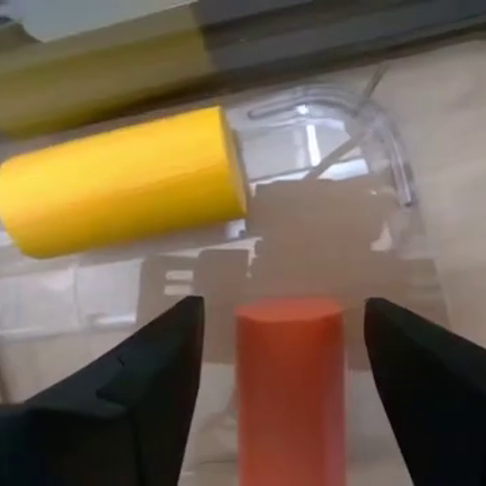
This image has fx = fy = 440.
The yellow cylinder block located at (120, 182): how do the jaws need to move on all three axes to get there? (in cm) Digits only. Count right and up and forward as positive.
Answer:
(-3.6, +3.6, -0.4)
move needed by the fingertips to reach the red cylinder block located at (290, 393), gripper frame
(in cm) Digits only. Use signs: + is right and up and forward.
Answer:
(+0.1, -1.1, -1.2)
